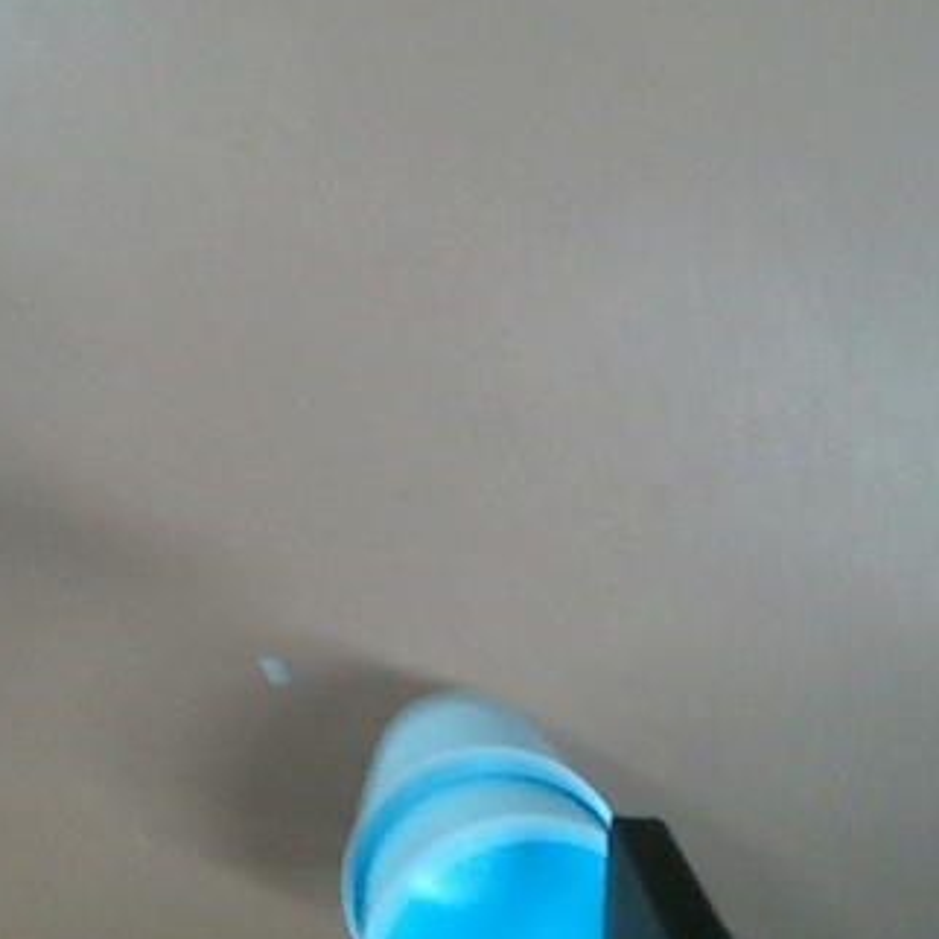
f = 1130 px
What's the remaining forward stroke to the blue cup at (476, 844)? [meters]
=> 0.082 m
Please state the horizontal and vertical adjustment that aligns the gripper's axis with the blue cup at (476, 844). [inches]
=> 1.5 in to the right, 1.3 in down
